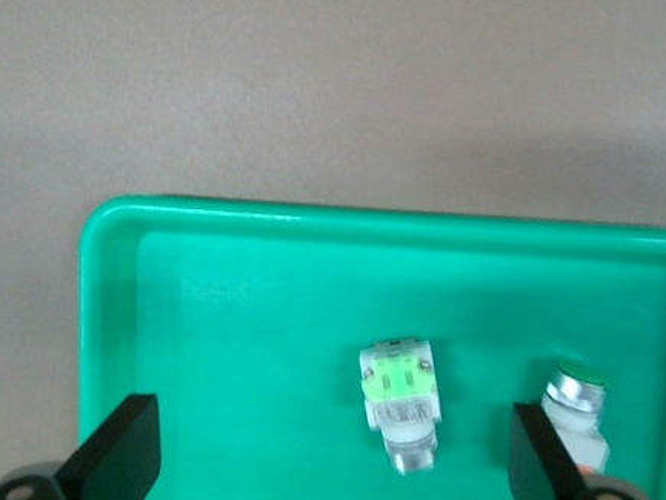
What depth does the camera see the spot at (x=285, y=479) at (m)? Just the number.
0.349
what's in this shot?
A green tray on a grey-beige surface holding two small push-button-style parts, with black gripper fingers at the bottom edge.
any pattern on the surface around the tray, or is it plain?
Plain, no obvious pattern.
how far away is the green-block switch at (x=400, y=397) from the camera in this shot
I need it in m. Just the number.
0.300
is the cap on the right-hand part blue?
No, it's green.
